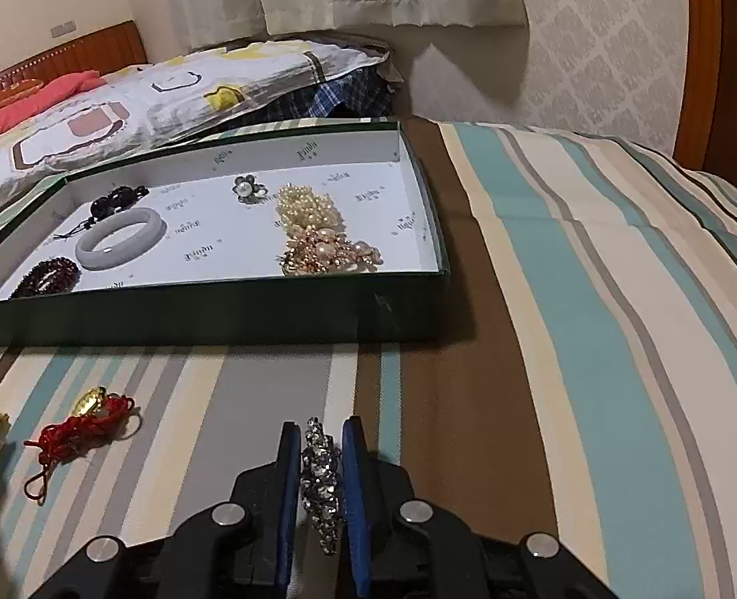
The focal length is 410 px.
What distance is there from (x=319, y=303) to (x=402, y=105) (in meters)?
1.027

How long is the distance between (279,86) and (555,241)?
777 mm

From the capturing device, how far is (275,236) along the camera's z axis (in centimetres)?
23.9

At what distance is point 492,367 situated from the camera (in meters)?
0.155

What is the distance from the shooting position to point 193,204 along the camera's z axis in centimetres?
28.8

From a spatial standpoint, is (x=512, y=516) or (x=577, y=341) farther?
(x=577, y=341)

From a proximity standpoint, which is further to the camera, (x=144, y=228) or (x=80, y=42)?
(x=80, y=42)

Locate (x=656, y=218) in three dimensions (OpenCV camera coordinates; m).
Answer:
(0.226, -0.067, 0.258)

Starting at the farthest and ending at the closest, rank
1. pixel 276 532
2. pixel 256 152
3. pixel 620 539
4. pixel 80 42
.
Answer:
1. pixel 80 42
2. pixel 256 152
3. pixel 620 539
4. pixel 276 532

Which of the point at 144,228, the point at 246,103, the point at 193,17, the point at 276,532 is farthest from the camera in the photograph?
the point at 193,17

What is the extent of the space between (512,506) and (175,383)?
5.36 inches

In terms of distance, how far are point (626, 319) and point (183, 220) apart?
28.3cm

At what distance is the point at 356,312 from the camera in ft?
0.515

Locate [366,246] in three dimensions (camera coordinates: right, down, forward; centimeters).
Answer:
(-0.1, -2.7, 21.1)

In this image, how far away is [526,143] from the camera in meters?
0.362

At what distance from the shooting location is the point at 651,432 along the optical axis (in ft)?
0.411

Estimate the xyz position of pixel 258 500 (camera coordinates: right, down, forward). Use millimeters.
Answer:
(-23, 44, 80)

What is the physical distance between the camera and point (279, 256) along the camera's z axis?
0.727 feet

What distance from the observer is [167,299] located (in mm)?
152

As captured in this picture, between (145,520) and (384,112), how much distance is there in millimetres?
1095

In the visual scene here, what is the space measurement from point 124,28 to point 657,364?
304.8cm

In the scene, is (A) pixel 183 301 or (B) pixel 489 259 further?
(B) pixel 489 259

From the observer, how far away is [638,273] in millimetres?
204
